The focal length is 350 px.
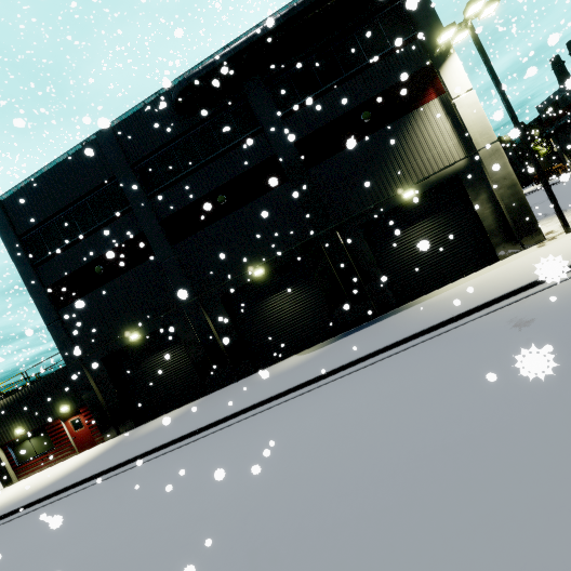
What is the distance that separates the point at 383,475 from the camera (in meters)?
5.56

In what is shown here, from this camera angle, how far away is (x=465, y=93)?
15107 millimetres

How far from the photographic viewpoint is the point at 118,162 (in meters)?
18.5

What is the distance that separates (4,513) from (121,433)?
576cm

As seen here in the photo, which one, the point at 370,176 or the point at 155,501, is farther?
the point at 370,176

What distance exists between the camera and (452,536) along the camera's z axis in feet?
12.7

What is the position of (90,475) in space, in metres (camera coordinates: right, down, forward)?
(-7.81, 7.63, 14.08)

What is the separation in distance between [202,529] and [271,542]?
2.07 m

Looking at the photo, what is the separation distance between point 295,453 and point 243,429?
3792mm

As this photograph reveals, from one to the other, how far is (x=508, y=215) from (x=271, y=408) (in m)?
13.2

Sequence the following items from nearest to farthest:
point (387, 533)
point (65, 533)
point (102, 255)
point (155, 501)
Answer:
1. point (387, 533)
2. point (155, 501)
3. point (65, 533)
4. point (102, 255)

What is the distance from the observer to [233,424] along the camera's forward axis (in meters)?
12.3

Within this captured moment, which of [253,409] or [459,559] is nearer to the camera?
[459,559]

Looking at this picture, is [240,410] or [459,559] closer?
[459,559]

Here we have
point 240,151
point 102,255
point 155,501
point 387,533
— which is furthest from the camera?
point 102,255

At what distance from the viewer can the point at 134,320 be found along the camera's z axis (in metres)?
19.3

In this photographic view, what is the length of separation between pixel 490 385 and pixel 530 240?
1164 centimetres

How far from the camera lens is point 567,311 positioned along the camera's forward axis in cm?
792

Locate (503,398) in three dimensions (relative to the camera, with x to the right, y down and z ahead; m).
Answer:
(3.85, 2.00, 5.92)

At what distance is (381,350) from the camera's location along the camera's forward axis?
11450mm

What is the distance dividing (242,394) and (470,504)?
1160 cm

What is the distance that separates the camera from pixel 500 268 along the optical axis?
45.9 feet

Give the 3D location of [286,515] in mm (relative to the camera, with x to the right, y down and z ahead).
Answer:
(17, 3919, 5835)
